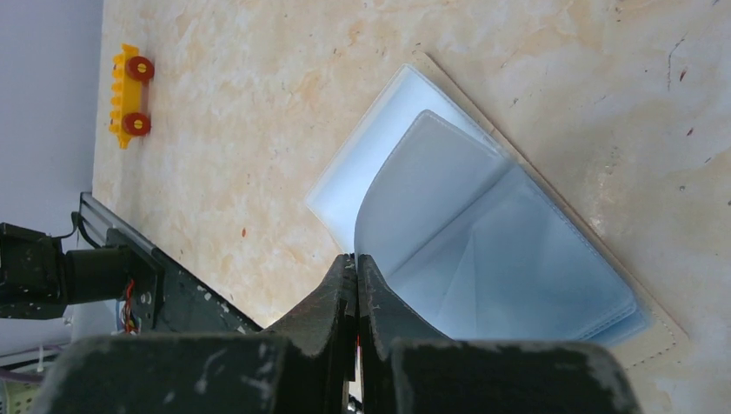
[request] distance from camera to the spot at <667, 117>? In millimeters, please. Answer in a sentence.
[reply] The camera depth at the spot at <667, 117> is 122 mm.
[request] So which is further, the spot at <539, 333> or the spot at <78, 115>? Answer in a sentence.
[reply] Comparing the spot at <78, 115> and the spot at <539, 333>, the more distant object is the spot at <78, 115>.
[request] How much distance separates the camera from the spot at <681, 352>? In millimeters, please. Answer in a sentence.
[reply] Looking through the camera, the spot at <681, 352> is about 119 mm away.
[request] is the spot at <616, 345> further away than 300 mm from cam
[reply] nope
